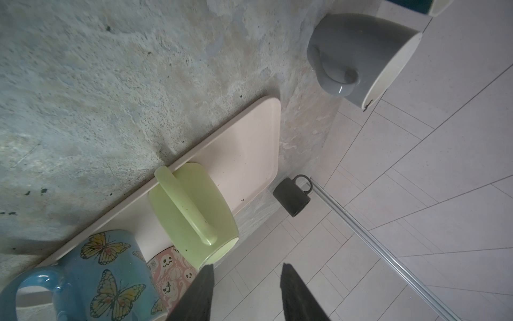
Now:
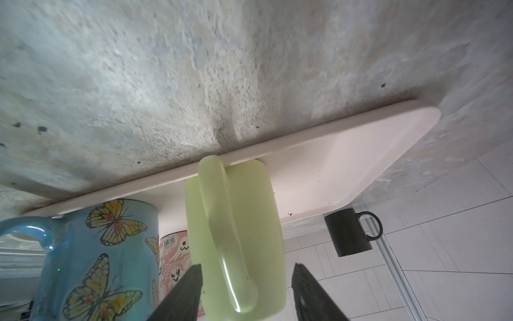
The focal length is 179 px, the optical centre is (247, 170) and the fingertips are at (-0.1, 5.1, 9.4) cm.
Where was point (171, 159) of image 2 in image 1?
[133, 183]
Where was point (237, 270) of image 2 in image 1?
[198, 217]
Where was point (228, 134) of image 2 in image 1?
[166, 152]
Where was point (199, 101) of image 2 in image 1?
[141, 139]
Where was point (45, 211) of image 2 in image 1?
[46, 261]
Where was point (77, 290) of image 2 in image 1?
[95, 298]
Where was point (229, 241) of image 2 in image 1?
[187, 204]
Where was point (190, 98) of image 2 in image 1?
[136, 138]
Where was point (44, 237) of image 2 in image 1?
[50, 281]
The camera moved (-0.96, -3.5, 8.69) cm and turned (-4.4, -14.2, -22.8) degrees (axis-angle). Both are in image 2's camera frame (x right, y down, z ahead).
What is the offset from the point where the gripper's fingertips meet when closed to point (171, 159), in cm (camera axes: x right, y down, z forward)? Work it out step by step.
Match in image 1: (133, 183)
Lens distortion: small, but non-square pixels can throw off triangulation
Estimated depth ≈ 14.0 cm
Right of the camera = (x − centre x) × depth ÷ focal length = (171 − 247) × 14.0 ÷ 179 = -5.9 cm
Down from the camera = (y − centre y) × depth ÷ focal length = (159 − 170) × 14.0 ÷ 179 = -0.9 cm
From the fingertips = (right, down, depth) − fingertips = (-5.9, -0.9, 14.0) − (-0.1, 5.1, 9.4) = (-5.8, -6.0, 4.6) cm
Between the fingers? no
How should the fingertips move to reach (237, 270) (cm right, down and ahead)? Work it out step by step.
Match in image 1: (198, 217)
Lens distortion: small
Without the rotation = (198, 217) rotated by (4.4, 14.2, 22.8) degrees = (232, 188)
Shift in y = 188 − 270 = -82 px
Pixels from centre = 188 − 170 = 18 px
Depth = (focal length × move down − pixels from centre × move ahead) ÷ shift = (179 × (-3.5) − 18 × 8.69) ÷ (-82) = (-626.5 − 156.42) ÷ (-82) = -782.92 ÷ (-82) = 9.5 cm
Right of the camera ≈ -0.5 cm
Down from the camera ≈ 4.9 cm
From the fingertips = (right, down, depth) − fingertips = (-0.5, 4.9, 9.5) − (-0.1, 5.1, 9.4) = (-0.4, -0.2, 0.1) cm
Between the fingers? yes
